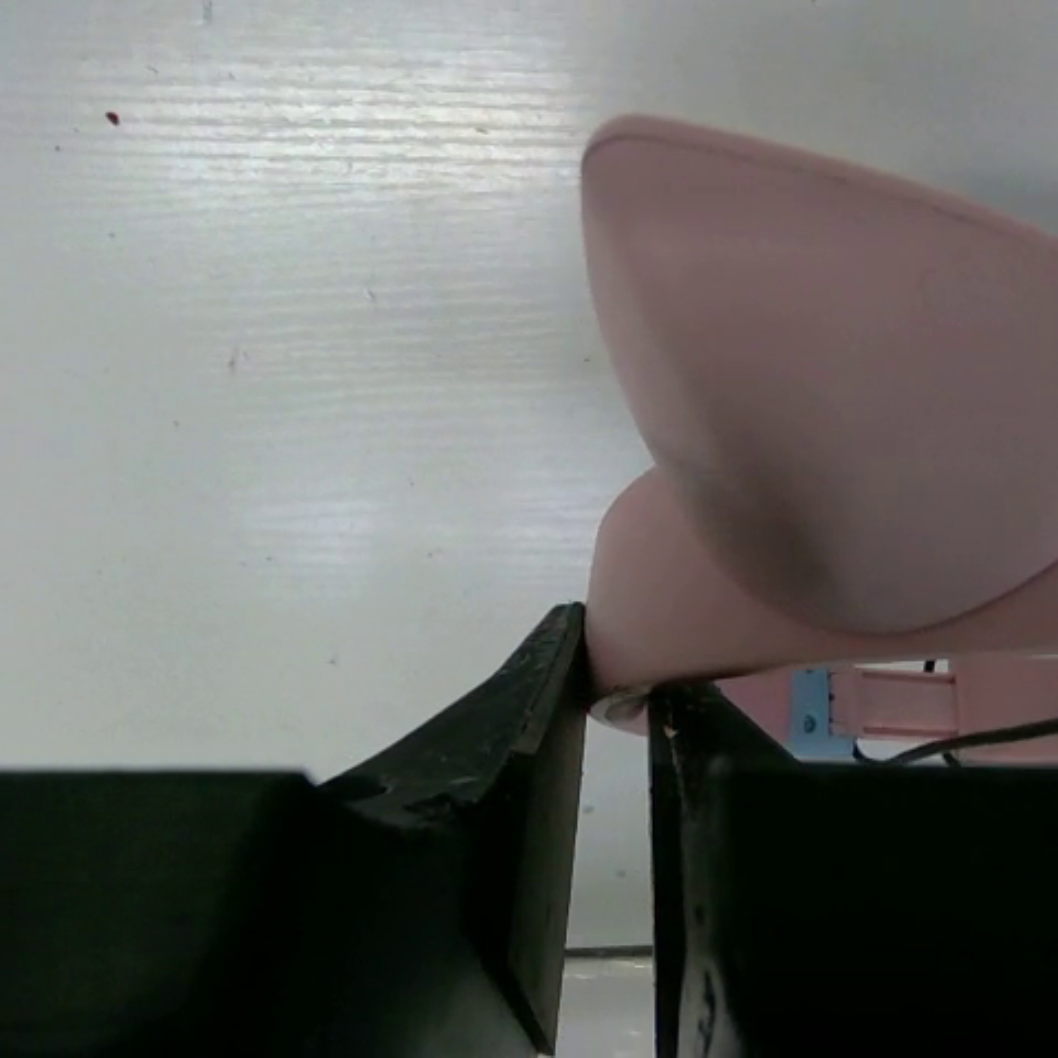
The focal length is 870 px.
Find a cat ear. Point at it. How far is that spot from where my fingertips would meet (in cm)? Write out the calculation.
Where the fingertips would meet: pixel (617, 634), depth ~ 14.9 cm
Cat ear: pixel (900, 395), depth ~ 7.7 cm
Ahead = object depth - fingertip depth = 7.7 - 14.9 = -7.2 cm
Right of the fingertips ~ 2.8 cm
Down from the fingertips ~ -2.9 cm
Straight-line distance = sqrt(ahead**2 + right**2 + down**2) = sqrt((-7.2)**2 + 2.8**2 + (-2.9)**2) = 8.3 cm
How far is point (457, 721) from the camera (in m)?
0.097
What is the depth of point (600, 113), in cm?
24.2
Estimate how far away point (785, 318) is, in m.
0.076
